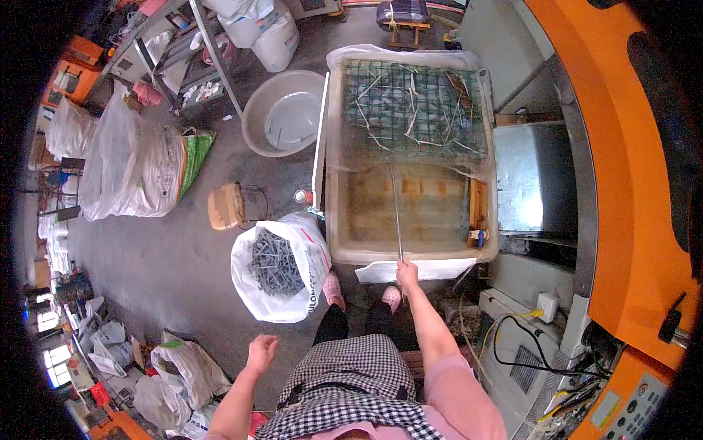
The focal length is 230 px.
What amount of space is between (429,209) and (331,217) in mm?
492

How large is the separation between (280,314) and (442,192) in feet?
3.04

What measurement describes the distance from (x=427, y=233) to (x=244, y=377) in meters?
1.01

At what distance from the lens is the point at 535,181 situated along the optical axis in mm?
772

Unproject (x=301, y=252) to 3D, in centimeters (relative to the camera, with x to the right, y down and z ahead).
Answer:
(-19.8, 8.2, 70.7)

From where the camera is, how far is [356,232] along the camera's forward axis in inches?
44.10

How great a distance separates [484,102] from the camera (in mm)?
895

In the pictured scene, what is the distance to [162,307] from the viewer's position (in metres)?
1.33

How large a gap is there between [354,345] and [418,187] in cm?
80.1

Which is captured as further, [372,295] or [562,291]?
[372,295]

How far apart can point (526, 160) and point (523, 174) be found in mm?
71

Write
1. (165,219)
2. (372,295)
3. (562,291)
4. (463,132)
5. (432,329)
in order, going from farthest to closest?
(165,219), (372,295), (463,132), (562,291), (432,329)

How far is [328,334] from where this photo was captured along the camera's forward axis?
962 millimetres

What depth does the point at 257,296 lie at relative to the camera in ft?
2.52

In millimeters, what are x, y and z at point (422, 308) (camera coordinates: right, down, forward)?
(145, 194, 503)

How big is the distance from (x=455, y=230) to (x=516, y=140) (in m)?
0.56

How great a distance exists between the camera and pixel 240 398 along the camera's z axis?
325 millimetres

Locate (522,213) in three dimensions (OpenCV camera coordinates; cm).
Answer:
(72.6, -6.2, 83.0)

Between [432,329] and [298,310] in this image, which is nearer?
[432,329]

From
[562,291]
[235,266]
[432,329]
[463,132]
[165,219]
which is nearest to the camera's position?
[432,329]

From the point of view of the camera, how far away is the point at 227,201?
3.194 feet

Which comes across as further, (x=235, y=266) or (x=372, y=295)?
(x=372, y=295)

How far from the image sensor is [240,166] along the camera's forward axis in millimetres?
1224
